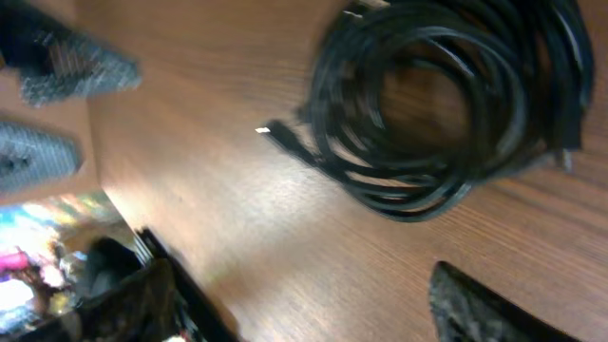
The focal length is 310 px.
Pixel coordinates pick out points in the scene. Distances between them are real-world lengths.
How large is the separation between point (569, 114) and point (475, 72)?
43mm

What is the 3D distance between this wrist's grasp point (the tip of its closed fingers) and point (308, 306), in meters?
0.211

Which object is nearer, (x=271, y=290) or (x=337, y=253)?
(x=337, y=253)

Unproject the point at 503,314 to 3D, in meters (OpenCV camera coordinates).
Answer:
(0.041, 0.030, 0.062)

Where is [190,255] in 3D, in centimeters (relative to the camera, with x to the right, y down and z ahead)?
(-16.8, 12.9, 46.5)

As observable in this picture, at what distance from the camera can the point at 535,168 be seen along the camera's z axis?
0.475ft

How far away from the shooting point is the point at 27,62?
0.195 m

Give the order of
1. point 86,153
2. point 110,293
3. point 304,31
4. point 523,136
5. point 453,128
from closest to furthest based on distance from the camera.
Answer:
point 110,293 → point 523,136 → point 453,128 → point 304,31 → point 86,153

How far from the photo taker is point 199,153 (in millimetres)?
388

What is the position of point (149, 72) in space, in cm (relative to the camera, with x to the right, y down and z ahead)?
(-22.8, -14.6, 46.0)

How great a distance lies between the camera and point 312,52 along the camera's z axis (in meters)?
0.231

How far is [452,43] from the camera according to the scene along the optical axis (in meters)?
0.156

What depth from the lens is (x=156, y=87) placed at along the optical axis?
0.452 meters

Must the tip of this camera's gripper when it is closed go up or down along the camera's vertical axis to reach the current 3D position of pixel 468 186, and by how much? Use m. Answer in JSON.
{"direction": "up", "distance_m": 0.026}

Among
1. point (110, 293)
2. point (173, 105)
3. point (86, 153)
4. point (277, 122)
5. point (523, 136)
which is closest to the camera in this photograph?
point (110, 293)

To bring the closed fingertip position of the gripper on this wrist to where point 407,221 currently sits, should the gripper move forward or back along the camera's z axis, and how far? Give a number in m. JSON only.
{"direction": "forward", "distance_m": 0.095}

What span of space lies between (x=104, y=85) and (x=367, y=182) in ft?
0.627

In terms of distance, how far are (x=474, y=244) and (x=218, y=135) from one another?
27.3 cm

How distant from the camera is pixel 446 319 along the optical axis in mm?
84

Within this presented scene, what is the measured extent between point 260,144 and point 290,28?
0.106 m

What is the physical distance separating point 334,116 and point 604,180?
0.136m

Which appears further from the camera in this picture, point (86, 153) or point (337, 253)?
point (86, 153)

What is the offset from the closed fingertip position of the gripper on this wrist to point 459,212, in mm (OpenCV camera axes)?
(90, -11, 79)

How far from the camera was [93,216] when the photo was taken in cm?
211.7

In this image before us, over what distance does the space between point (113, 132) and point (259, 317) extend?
53.0cm

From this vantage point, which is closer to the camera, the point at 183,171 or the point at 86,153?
the point at 183,171

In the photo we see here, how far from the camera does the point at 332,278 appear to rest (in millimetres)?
256
